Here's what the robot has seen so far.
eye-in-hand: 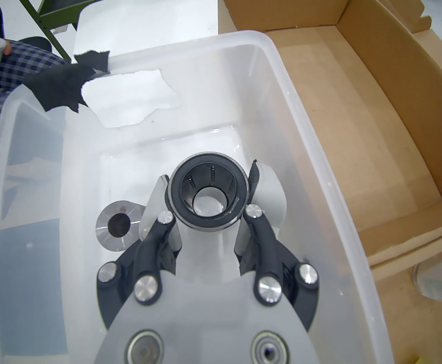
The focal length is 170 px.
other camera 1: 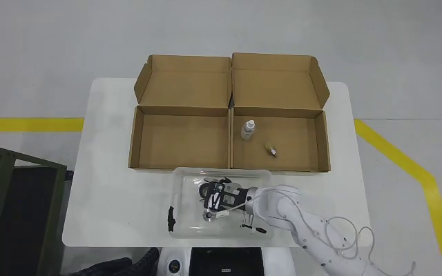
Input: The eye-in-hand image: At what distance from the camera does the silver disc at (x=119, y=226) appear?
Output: 0.129 meters
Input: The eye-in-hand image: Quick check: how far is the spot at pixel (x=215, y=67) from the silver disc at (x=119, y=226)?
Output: 0.147 meters
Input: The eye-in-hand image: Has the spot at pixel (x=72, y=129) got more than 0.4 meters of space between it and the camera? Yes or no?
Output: No
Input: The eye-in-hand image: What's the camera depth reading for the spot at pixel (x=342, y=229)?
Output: 0.074 meters
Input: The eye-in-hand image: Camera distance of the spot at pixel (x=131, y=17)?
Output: 0.282 meters
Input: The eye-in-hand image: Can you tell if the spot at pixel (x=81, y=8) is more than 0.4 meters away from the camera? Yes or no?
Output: Yes
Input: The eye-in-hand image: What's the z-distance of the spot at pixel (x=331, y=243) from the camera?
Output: 0.080 meters
